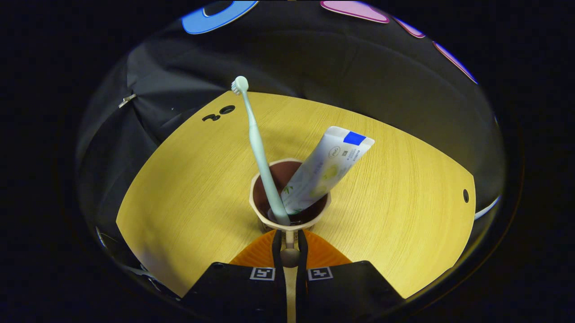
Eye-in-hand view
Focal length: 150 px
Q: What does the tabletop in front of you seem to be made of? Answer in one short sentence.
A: It seems to be made of light-coloured wood or a wood-look laminate.
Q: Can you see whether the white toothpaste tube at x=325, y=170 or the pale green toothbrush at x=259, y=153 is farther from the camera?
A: the pale green toothbrush
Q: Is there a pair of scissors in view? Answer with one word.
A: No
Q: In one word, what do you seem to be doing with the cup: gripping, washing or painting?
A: Gripping
